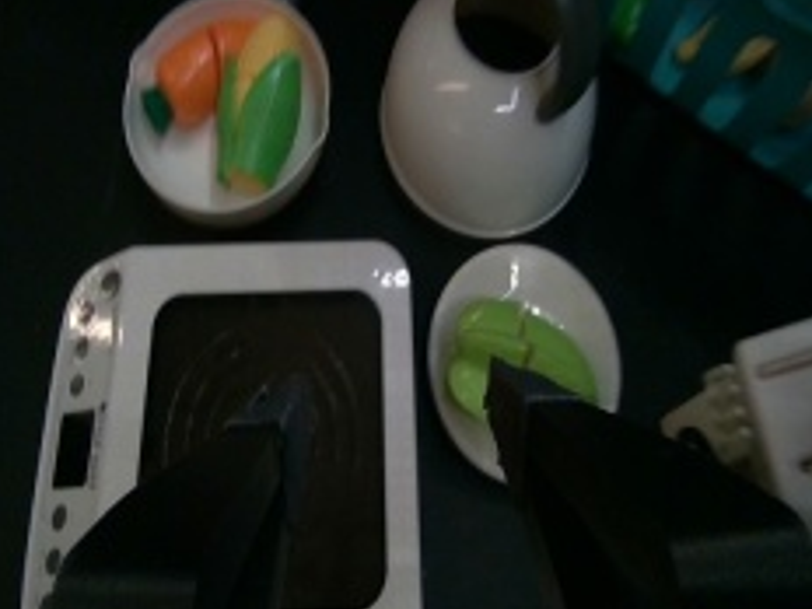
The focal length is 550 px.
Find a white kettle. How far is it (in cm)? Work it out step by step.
Pixel: (488, 103)
Opposite edges: (397, 49), (593, 67)
Size in the image = sqrt((593 - 397)**2 + (67 - 49)**2) = 197 px
Real size ~ 9.5 cm
Depth = focal length * real size / size in the image = 550 * 9.5 / 197 = 26.5 cm
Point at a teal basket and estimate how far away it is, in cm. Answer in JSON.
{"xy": [726, 33], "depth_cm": 27.0}
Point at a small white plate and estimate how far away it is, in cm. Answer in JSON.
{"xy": [544, 281], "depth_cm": 28.1}
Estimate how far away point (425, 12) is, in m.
0.273
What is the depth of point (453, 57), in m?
0.261
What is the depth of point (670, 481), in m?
0.084
